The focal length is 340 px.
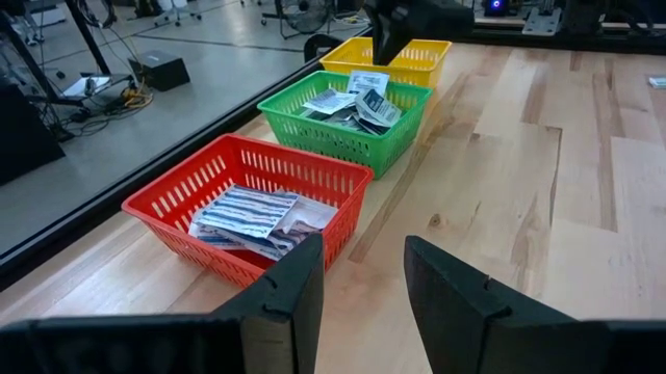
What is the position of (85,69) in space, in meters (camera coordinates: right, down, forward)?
(-2.347, -1.137, 3.127)

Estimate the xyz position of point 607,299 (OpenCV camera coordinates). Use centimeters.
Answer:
(17.6, 7.2, 21.7)

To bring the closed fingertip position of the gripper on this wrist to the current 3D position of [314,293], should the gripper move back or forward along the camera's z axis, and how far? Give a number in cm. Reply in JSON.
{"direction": "back", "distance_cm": 2.5}

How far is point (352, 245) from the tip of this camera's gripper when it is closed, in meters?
0.165

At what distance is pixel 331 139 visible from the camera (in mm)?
325

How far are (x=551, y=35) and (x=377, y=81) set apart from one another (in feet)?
1.354

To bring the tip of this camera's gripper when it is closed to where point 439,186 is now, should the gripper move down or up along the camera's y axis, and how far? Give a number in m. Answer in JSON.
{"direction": "up", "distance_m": 0.022}

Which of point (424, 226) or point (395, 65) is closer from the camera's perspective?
point (424, 226)

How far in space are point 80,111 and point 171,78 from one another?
72.0cm

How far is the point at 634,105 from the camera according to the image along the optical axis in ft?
1.329

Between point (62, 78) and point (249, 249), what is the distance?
12.116ft

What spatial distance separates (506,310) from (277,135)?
326mm

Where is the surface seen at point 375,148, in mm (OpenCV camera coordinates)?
(36, -38, 307)

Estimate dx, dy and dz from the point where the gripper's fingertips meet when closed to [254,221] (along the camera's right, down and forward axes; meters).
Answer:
(-0.070, 0.004, 0.139)

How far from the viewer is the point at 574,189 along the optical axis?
300mm

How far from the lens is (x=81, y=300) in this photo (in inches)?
9.80

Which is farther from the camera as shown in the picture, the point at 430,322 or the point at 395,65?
the point at 395,65

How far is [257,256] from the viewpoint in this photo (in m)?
0.247

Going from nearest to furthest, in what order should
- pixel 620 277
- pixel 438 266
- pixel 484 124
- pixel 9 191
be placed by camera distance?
pixel 438 266
pixel 620 277
pixel 484 124
pixel 9 191

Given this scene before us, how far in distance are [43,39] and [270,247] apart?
4.820m

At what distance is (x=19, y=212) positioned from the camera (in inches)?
67.00

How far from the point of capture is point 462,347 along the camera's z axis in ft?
0.225

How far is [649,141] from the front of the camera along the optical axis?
13.61 inches

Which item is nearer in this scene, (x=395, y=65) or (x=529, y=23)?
(x=395, y=65)

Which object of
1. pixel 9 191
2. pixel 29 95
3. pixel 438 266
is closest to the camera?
pixel 438 266

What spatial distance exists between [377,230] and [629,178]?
0.783ft

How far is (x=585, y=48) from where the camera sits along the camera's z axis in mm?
559
